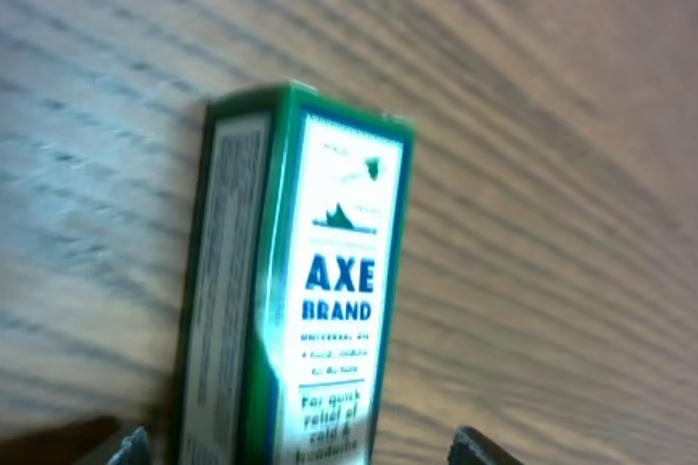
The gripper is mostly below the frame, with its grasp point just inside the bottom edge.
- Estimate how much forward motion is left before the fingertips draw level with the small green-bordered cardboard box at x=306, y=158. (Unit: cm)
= 1.3
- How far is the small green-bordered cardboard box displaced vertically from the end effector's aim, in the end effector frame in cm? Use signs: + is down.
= -5.1
